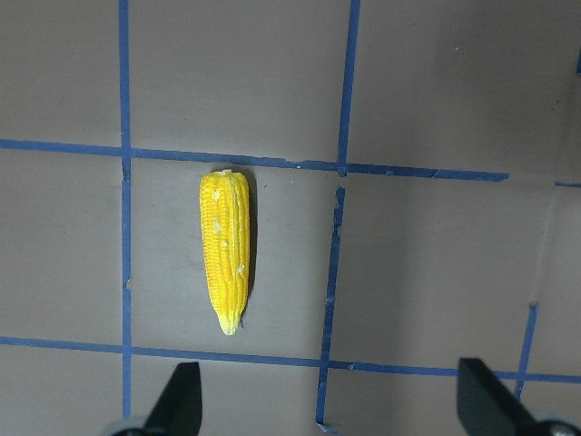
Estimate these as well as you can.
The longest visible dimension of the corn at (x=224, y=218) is 182 mm.
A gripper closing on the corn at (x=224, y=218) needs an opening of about 47 mm.
